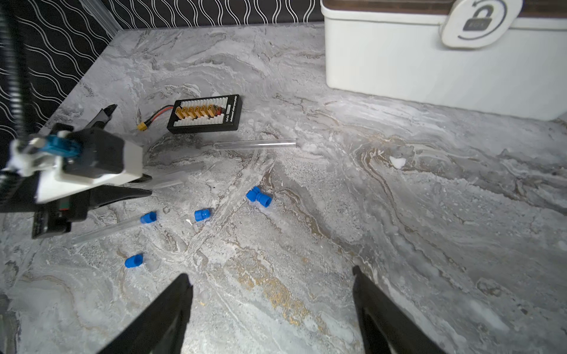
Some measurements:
Say the move that gets the fingers lined up with the black connector board at (203, 114). left 14.1 cm, up 1.1 cm
Gripper tips nearest to the single stopper at (203, 214) or the capped tube at (107, 231)? the single stopper
What is the depth gap between the gripper fingertips and the black connector board at (203, 114), along the approach direction only? approx. 32.8 cm
